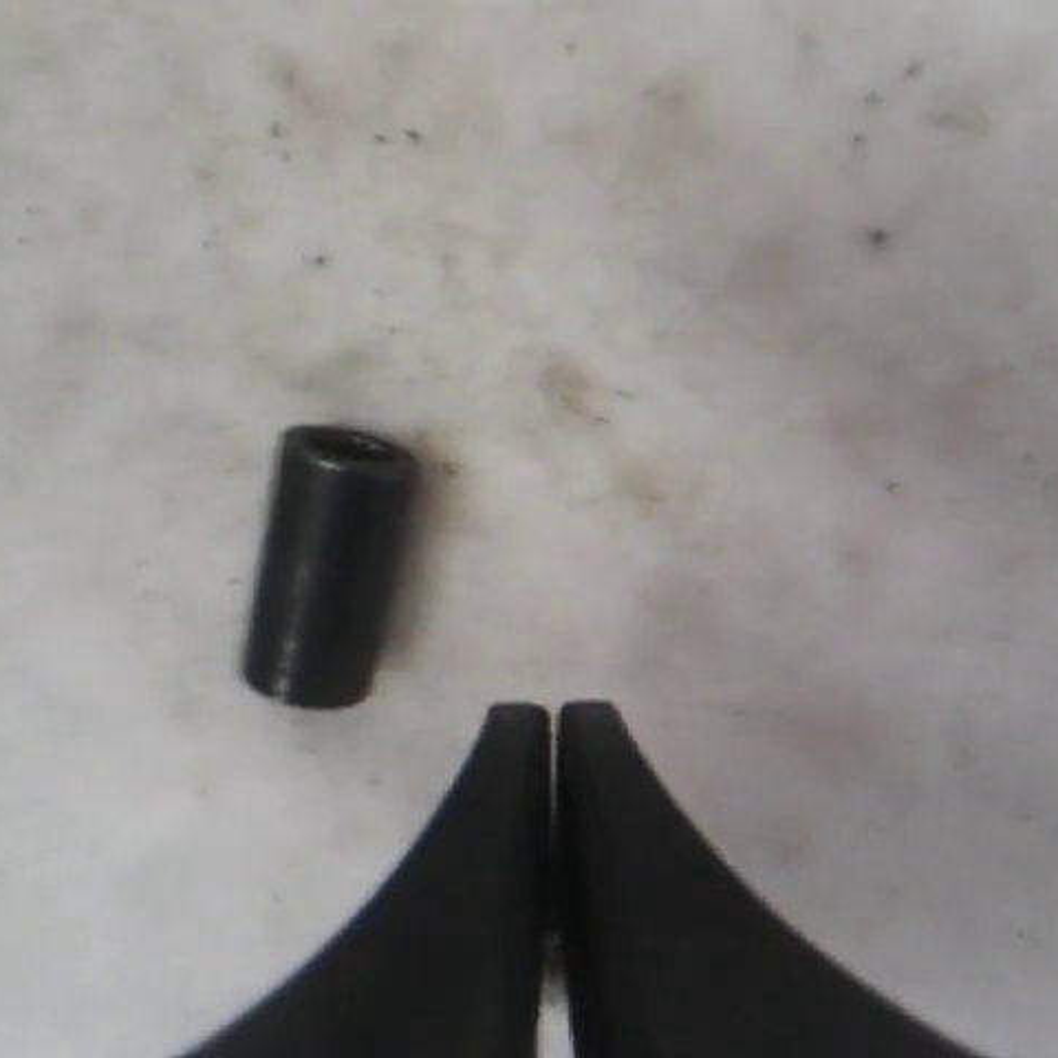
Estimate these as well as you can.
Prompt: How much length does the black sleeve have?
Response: approx. 3.7 cm

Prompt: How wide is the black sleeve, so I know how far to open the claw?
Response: approx. 1.8 cm

